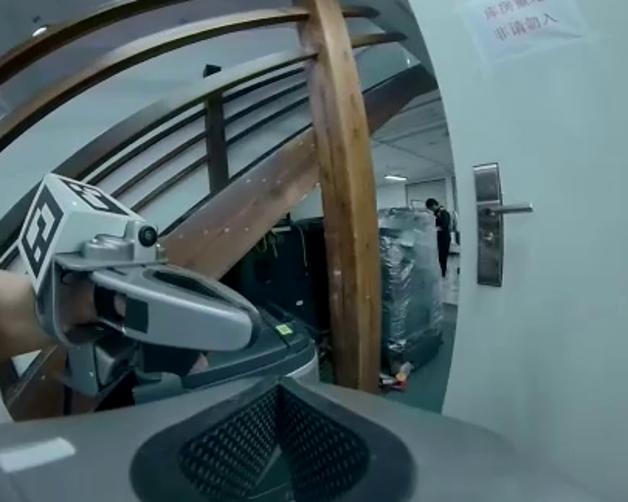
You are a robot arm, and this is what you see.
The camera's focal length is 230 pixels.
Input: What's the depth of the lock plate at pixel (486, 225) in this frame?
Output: About 60.1 centimeters from the camera.
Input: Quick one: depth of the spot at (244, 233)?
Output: I'd estimate 73.4 centimeters.
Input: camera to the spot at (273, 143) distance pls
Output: It's roughly 223.7 centimeters from the lens.
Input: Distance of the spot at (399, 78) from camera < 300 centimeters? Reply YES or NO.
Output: YES.
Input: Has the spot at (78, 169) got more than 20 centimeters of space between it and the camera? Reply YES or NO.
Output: YES.
